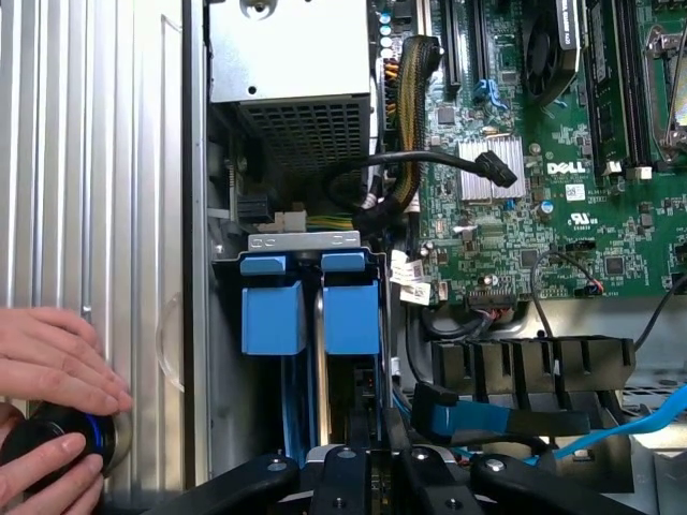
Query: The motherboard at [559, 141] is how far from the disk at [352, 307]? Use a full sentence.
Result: The disk at [352, 307] and the motherboard at [559, 141] sit about 23.1cm from each other.
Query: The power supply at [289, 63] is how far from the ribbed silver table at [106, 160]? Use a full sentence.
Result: The ribbed silver table at [106, 160] and the power supply at [289, 63] sit about 25.2cm from each other.
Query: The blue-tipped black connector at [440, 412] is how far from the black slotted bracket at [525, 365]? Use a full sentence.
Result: The black slotted bracket at [525, 365] and the blue-tipped black connector at [440, 412] sit about 12.5cm from each other.
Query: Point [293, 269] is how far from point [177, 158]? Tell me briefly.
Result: Point [177, 158] and point [293, 269] sit about 22.5cm from each other.
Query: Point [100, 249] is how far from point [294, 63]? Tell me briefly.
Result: Point [294, 63] and point [100, 249] sit about 25.8cm from each other.
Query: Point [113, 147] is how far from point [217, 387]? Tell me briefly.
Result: Point [217, 387] and point [113, 147] sit about 26.9cm from each other.
